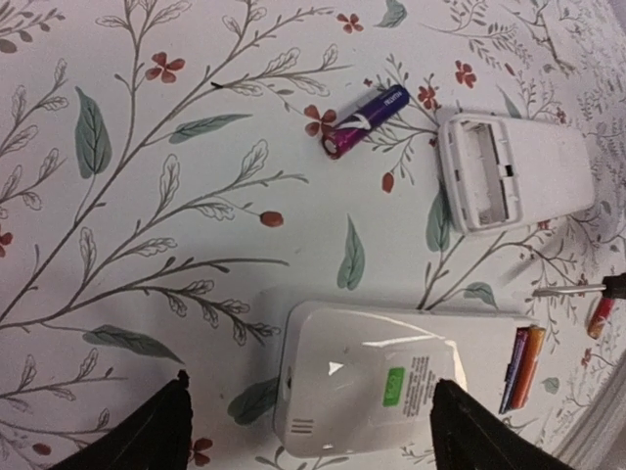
Operator: Say whether I should move up or down, in my camera's view, to point at the dark purple battery seen at (355, 127).
Robot: Up.
Operator: I'm aiming for the dark purple battery seen at (355, 127): left or right from here?
Robot: Right.
Operator: How much approach distance remains between the fingertips and the dark purple battery seen at (355, 127)?
Robot: 58 mm.
